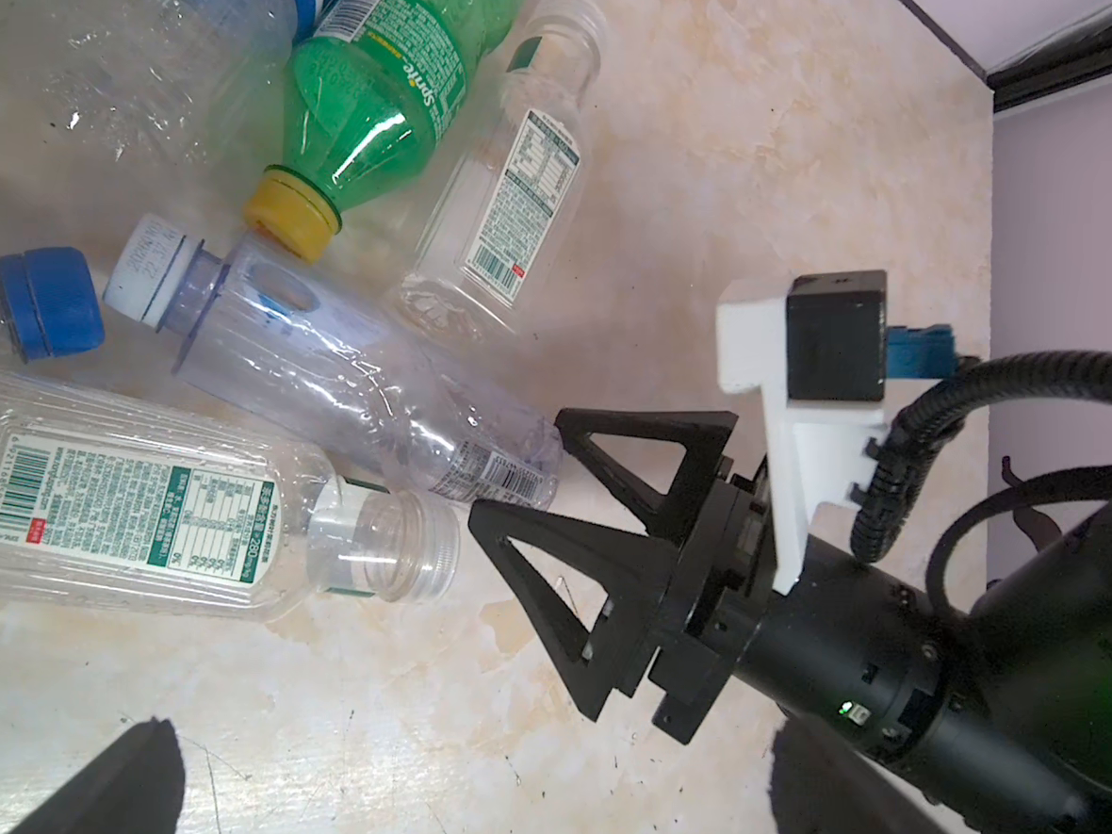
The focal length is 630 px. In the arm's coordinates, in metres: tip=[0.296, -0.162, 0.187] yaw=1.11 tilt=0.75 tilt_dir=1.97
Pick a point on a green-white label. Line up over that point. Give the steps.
Green-white label: pixel (142, 508)
Going straight down, the gripper lands at: (263, 603)
Error right in the image ~ -0.036 m
Error up in the image ~ 0.029 m
Image right, in the arm's axes = (cos(yaw), sin(yaw)) = (cos(1.11), sin(1.11)) = (0.445, 0.896)
Image up, in the arm's axes = (-sin(yaw), cos(yaw)) = (-0.896, 0.445)
Move = error right * image right + error up * image up = -0.036 * (0.445, 0.896) + 0.029 * (-0.896, 0.445) = (-0.042, -0.019) m
Goal = tip + move = (0.296, -0.162) + (-0.042, -0.019) = (0.254, -0.181) m
Distance to move = sqrt((-0.042)**2 + (-0.019)**2) = 0.046 m
Lined up already (within 0.02 m)? 0.046 >= 0.02, so no
